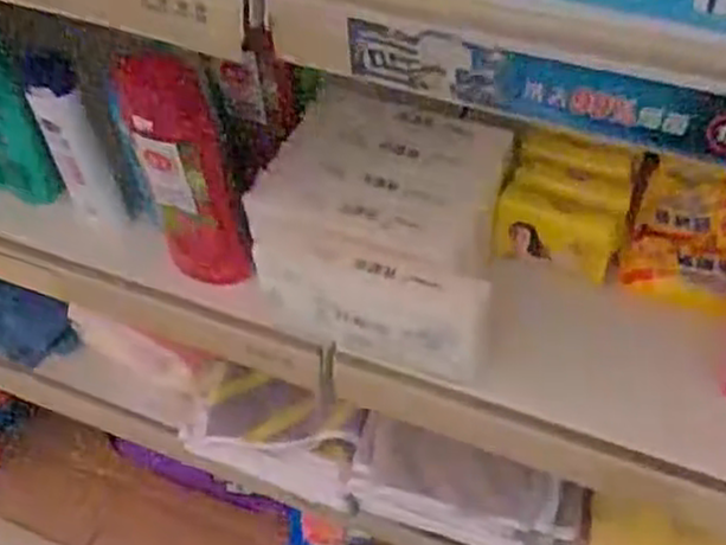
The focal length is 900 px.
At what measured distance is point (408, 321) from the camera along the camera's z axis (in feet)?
2.229

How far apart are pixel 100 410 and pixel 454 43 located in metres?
0.804

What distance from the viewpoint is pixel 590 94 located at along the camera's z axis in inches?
16.48

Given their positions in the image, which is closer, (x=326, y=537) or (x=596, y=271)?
(x=596, y=271)

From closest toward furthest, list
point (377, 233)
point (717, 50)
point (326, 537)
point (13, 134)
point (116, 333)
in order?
point (717, 50)
point (377, 233)
point (13, 134)
point (116, 333)
point (326, 537)

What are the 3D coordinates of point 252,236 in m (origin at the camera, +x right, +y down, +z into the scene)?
(-0.089, -0.029, 0.725)

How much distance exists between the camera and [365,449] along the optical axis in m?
0.871

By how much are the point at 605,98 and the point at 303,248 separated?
342 mm

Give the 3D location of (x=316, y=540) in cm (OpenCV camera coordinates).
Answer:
(-6.6, 38.4, 128.5)

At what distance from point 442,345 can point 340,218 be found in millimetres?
127

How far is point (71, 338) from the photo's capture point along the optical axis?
1.079 metres

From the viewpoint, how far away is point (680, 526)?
83.4cm

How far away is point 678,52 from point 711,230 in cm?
36.8

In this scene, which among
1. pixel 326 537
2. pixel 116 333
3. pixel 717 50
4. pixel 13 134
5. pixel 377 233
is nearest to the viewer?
pixel 717 50

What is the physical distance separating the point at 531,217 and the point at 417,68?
0.324 metres

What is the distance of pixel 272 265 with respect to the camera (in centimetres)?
72.2

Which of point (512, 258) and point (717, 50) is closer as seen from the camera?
point (717, 50)

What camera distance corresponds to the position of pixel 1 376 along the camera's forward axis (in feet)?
3.825

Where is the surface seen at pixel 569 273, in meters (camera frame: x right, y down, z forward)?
(0.171, 0.000, 0.747)

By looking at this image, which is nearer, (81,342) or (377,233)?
(377,233)

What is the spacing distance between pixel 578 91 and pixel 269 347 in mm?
423

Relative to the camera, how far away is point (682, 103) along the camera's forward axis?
405 millimetres

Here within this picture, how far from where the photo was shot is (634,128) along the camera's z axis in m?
0.417
